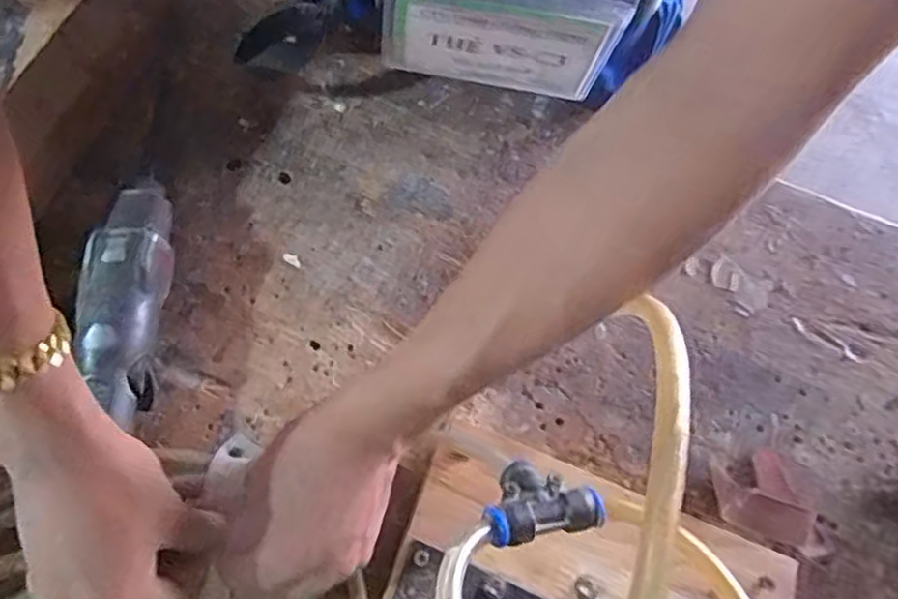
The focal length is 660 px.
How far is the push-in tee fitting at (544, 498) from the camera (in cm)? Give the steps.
Edge pixels: (482, 513), (605, 513)
True size ≈ 5.9 cm
Size in pixels = 605 - 482 = 123 px
Distance from the camera = focal length × true size / size in pixels = 660 × 5.9 / 123 = 31.7 cm
